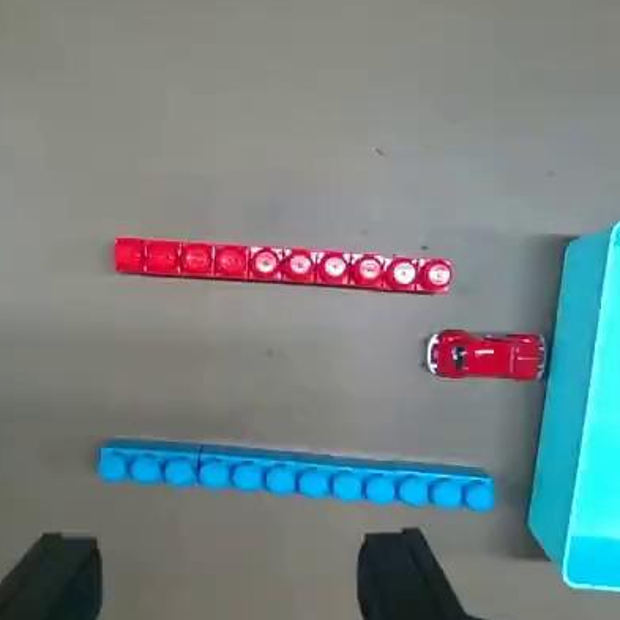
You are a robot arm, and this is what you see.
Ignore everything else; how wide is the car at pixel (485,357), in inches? approximately 1.6 inches
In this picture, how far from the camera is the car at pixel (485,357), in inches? approximately 23.2 inches
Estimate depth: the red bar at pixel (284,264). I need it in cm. approximately 54.7 centimetres
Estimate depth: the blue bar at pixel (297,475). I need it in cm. approximately 55.8 centimetres
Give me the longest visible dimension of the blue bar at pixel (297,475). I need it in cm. approximately 37.4 centimetres
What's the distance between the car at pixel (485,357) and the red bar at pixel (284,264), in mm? approximately 216 millimetres
